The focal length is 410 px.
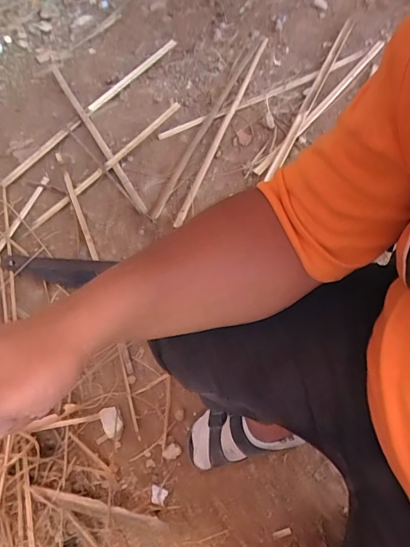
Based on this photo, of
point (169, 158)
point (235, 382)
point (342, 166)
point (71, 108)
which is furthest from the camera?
point (71, 108)

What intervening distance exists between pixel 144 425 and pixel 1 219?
67.3 cm

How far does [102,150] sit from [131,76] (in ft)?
1.098

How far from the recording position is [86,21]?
1.488 m

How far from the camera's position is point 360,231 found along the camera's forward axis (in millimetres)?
334

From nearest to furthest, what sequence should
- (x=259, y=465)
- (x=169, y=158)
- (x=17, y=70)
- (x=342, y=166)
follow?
(x=342, y=166) → (x=259, y=465) → (x=169, y=158) → (x=17, y=70)

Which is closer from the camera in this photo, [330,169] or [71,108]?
[330,169]

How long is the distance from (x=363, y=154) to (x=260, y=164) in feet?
2.490

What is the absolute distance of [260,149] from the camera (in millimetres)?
1065

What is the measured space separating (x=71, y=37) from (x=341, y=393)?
1.577 meters

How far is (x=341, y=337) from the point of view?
0.409 m

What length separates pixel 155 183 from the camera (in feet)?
3.429

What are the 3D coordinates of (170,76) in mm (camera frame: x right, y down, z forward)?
(-107, -609, 1256)

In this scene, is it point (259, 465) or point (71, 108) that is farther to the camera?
point (71, 108)

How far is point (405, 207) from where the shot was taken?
0.315 metres

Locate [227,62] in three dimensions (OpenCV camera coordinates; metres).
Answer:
(0.068, -0.642, 1.242)

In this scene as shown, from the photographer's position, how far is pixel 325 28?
127.4cm

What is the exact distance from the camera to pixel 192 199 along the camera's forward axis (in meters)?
1.011

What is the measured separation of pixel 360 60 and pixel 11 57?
1216 mm

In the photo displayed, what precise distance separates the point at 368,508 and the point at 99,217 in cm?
85.0

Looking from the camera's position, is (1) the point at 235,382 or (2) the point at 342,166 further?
(1) the point at 235,382

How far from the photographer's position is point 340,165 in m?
0.318

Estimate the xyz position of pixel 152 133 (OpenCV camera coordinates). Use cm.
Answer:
(-14.4, -38.3, 111.3)
